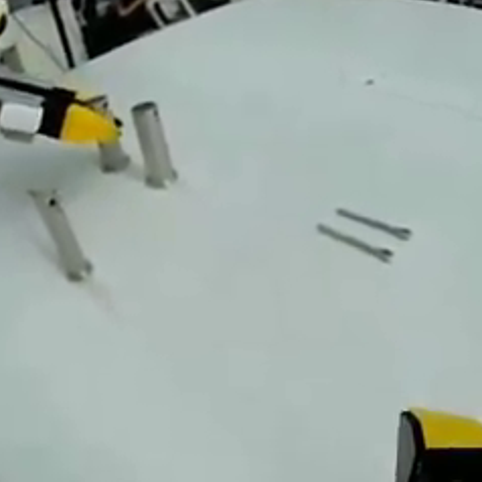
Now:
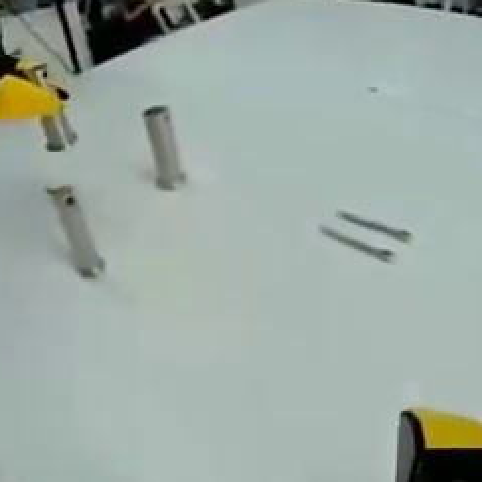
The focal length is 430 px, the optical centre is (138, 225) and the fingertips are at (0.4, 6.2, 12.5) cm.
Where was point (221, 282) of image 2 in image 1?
[213, 284]
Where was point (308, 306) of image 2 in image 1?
[304, 309]
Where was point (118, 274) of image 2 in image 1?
[107, 276]
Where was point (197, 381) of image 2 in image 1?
[188, 390]
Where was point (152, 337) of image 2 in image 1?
[142, 343]
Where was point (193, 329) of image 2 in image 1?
[184, 334]
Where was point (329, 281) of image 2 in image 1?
[326, 282]
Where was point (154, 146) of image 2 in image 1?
[143, 143]
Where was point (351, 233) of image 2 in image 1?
[349, 232]
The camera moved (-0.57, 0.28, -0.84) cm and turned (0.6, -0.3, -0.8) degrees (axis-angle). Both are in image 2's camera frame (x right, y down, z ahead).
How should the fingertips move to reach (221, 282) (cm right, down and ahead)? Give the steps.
Same point in image 1: (213, 284)
Lens distortion: small
With the camera's turn undone = (213, 284) rotated by (-0.6, 0.3, 0.8) degrees = (215, 290)
Parallax in y = 290 - 282 = 8 px, too small to triangulate
Depth ≈ 24.9 cm
Right of the camera = (x - centre x) * depth / focal length = (221 - 138) * 24.9 / 430 = 4.8 cm
Down from the camera = (y - centre y) * depth / focal length = (282 - 225) * 24.9 / 430 = 3.3 cm
From the fingertips = (right, down, depth) - fingertips = (4.8, 3.3, 24.9) - (0.4, 6.2, 12.5) = (4.4, -2.9, 12.4) cm
Between the fingers? no
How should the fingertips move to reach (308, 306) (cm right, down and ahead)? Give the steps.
Same point in image 1: (304, 309)
Lens distortion: too large to triangulate
Depth ≈ 21.7 cm
Right of the camera ≈ 9.2 cm
Down from the camera ≈ 4.4 cm
From the fingertips = (right, down, depth) - fingertips = (9.2, 4.4, 21.7) - (0.4, 6.2, 12.5) = (8.8, -1.8, 9.2) cm
Between the fingers? no
